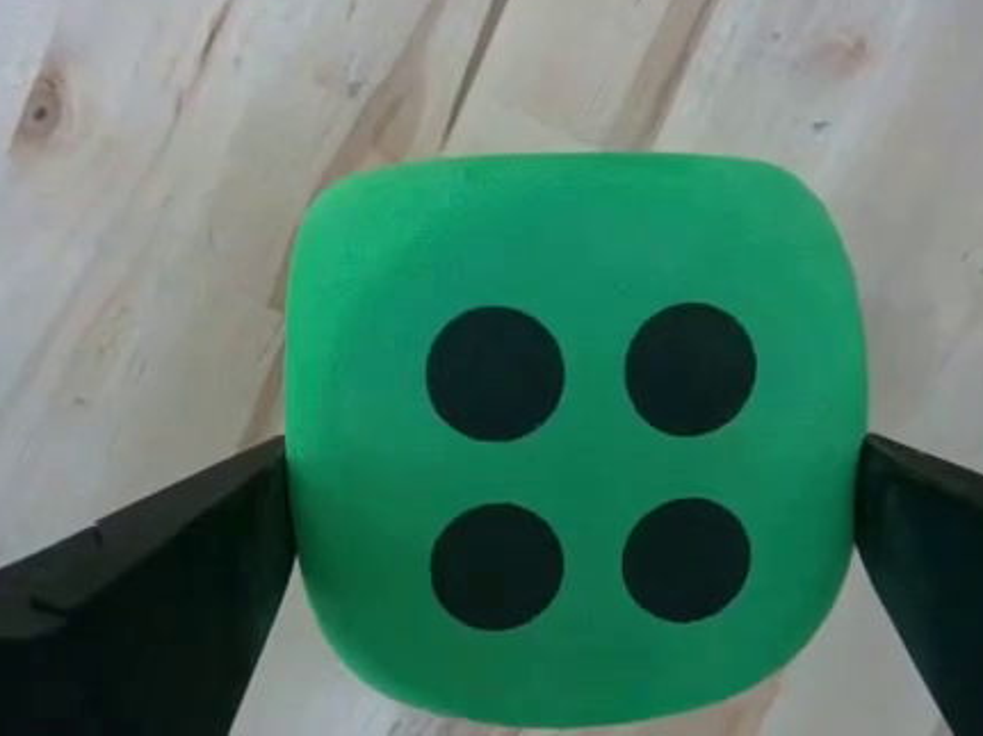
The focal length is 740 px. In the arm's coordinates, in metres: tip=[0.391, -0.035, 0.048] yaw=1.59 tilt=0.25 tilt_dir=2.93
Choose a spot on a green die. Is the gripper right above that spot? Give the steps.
Green die: pixel (578, 333)
Where the gripper would land: (579, 460)
Gap right in the image ≈ -0.003 m
Gap up in the image ≈ 0.021 m
Image right, in the arm's axes = (cos(yaw), sin(yaw)) = (cos(1.59), sin(1.59)) = (-0.019, 1.000)
Image up, in the arm's axes = (-sin(yaw), cos(yaw)) = (-1.000, -0.019)
Move = gap right × image right + gap up × image up = -0.003 × (-0.019, 1.000) + 0.021 × (-1.000, -0.019) = (-0.021, -0.003) m
Target = tip + move = (0.391, -0.035) + (-0.021, -0.003) = (0.370, -0.038) m
Length of the move = √((-0.021)² + (-0.003)²) = 0.021 m
Lined up (within 0.02 m)? 0.021 ≥ 0.02, so no
